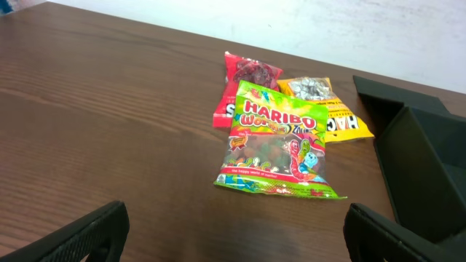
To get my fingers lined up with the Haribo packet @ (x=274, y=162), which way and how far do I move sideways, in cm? Right: 5 centimetres.
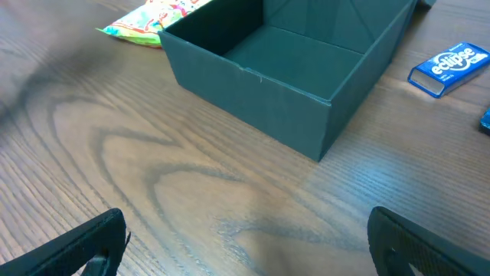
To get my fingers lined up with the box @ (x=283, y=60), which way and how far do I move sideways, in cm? Right: 5 centimetres.
